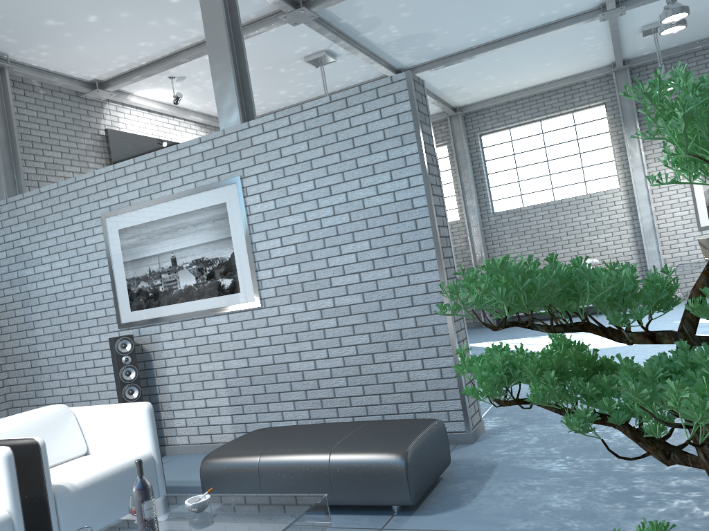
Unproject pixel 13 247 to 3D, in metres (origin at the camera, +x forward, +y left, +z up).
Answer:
(5.84, 3.25, 0.17)

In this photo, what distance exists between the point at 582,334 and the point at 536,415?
409 centimetres

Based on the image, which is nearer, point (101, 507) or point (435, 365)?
point (101, 507)

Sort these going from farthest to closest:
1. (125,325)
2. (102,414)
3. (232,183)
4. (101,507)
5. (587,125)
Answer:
(587,125), (125,325), (232,183), (102,414), (101,507)

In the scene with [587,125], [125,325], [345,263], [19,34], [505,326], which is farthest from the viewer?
[587,125]

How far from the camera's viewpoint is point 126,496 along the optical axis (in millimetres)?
3428

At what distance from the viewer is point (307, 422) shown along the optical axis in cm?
454

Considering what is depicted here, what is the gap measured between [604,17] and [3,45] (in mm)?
6707

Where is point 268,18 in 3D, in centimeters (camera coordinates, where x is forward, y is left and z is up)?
(626, 88, 252)

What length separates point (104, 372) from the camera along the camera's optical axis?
5.40 metres

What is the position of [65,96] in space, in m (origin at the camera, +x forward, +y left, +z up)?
(7.13, 3.35, 1.96)

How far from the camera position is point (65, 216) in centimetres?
553

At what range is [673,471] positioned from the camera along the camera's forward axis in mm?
2995

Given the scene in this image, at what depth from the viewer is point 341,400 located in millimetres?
4409

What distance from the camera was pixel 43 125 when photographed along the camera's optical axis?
6.79 meters

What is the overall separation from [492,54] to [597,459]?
6614 millimetres

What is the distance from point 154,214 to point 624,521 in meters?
4.03

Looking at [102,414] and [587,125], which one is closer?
[102,414]

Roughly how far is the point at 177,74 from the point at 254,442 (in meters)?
5.33

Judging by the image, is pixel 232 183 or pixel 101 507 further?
pixel 232 183

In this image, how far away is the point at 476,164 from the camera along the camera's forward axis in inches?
443

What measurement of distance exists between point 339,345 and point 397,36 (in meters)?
4.51

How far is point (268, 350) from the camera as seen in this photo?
4657mm
